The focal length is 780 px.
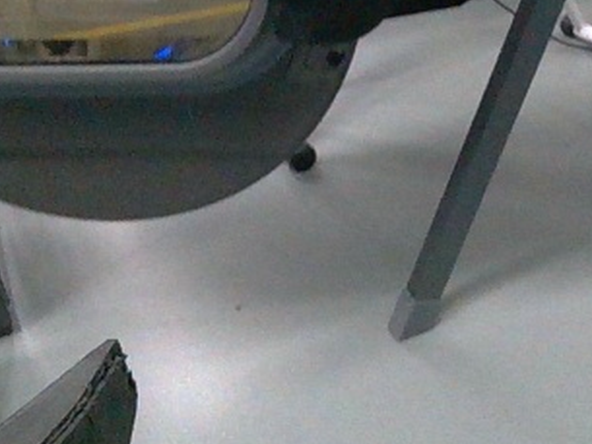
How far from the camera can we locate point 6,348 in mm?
948

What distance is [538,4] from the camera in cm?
70.8

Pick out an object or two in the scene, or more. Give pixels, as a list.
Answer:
- clothes hanger [482, 161]

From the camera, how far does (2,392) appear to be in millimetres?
903

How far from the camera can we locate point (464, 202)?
2.721 feet

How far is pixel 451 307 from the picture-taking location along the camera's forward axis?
0.926 metres

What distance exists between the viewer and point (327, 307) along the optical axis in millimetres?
945
